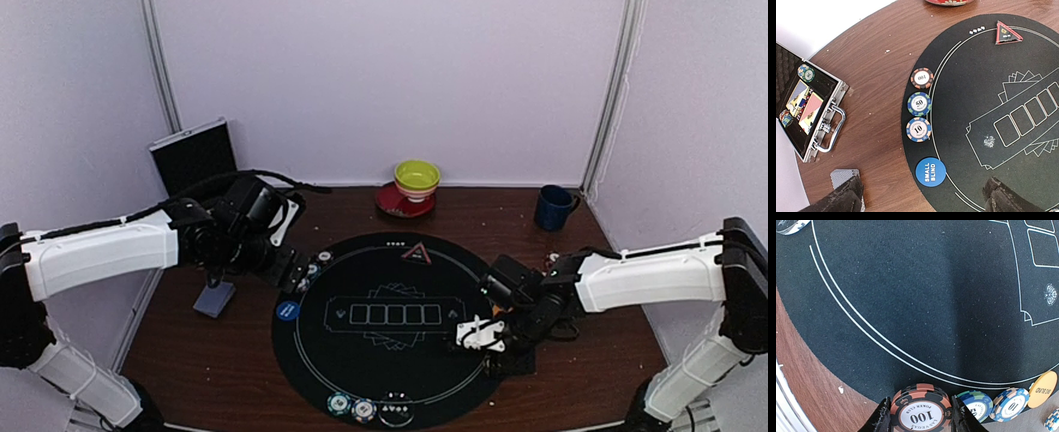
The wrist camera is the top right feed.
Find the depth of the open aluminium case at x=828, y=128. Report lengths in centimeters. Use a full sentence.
From the viewpoint of this photo, the open aluminium case at x=828, y=128 is 26.5 centimeters away.

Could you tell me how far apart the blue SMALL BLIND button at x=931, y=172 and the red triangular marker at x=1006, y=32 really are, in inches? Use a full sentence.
Between the blue SMALL BLIND button at x=931, y=172 and the red triangular marker at x=1006, y=32, the distance is 12.3 inches.

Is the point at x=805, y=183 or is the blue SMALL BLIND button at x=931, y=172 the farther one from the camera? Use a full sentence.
Given the point at x=805, y=183 and the blue SMALL BLIND button at x=931, y=172, the farther one from the lens is the point at x=805, y=183.

